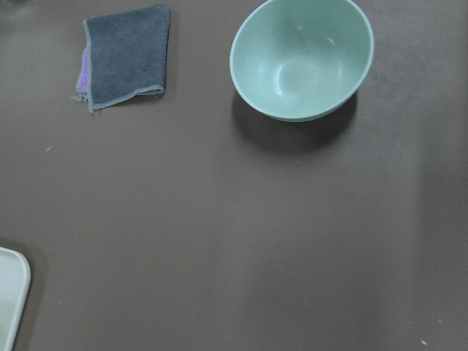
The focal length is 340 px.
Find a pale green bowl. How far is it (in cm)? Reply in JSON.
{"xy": [300, 58], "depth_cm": 36.8}
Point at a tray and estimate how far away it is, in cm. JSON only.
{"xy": [12, 292], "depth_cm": 41.9}
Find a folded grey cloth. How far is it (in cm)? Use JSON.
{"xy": [124, 54], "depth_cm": 43.2}
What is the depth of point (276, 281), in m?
0.336
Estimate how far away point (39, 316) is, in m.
0.403
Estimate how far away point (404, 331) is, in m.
0.298
